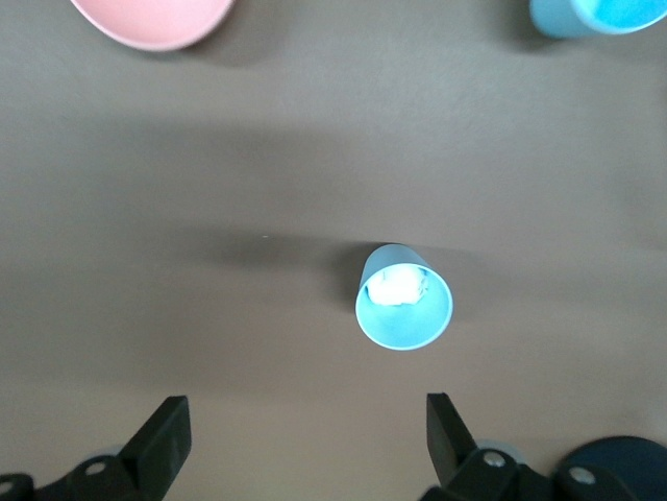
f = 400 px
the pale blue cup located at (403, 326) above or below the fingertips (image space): above
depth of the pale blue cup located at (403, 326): 36 centimetres
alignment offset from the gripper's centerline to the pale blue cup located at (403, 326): 7 centimetres right, 3 centimetres down
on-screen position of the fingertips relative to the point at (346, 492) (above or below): above
